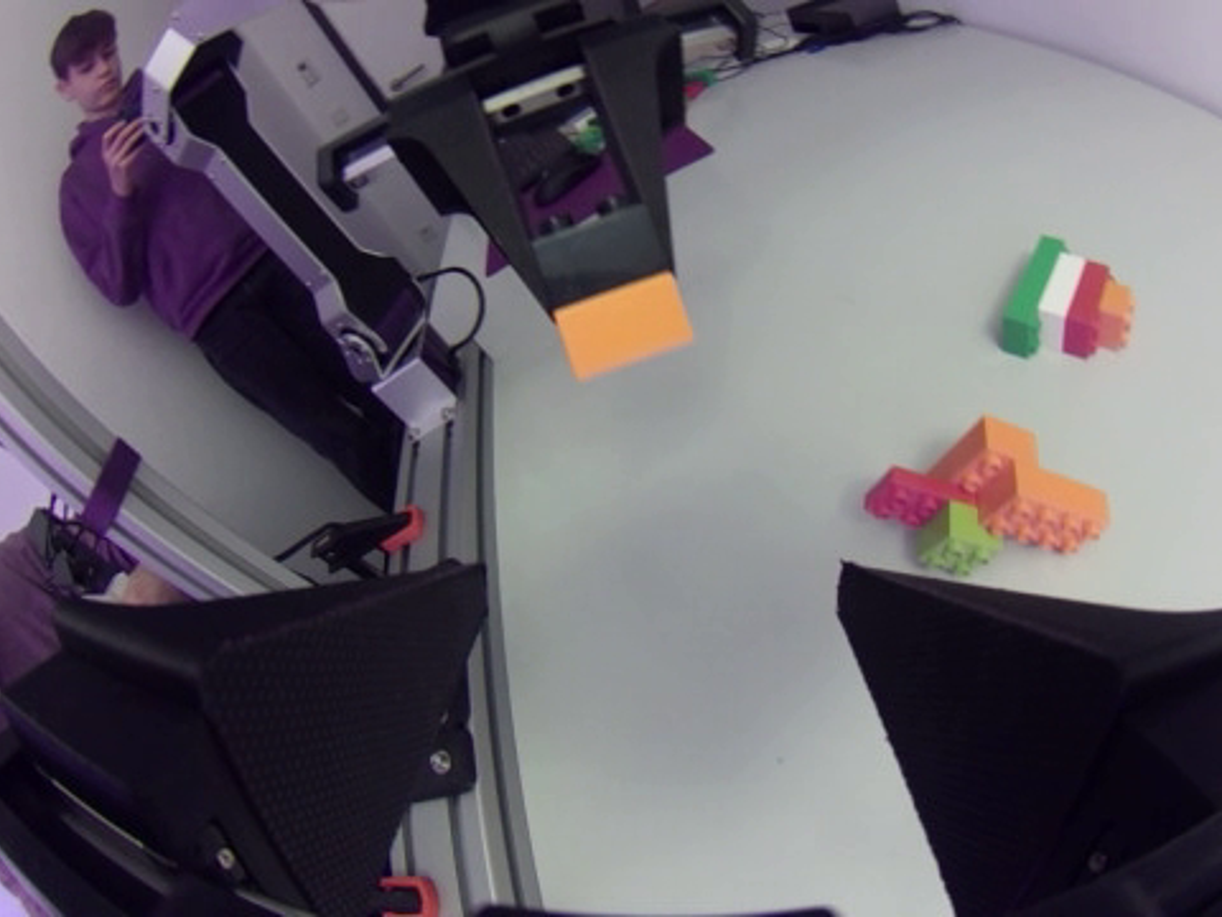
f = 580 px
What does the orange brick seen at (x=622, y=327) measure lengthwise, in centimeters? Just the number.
3.2
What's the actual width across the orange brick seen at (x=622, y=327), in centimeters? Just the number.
1.9
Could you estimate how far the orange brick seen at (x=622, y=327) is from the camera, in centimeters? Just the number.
14.3
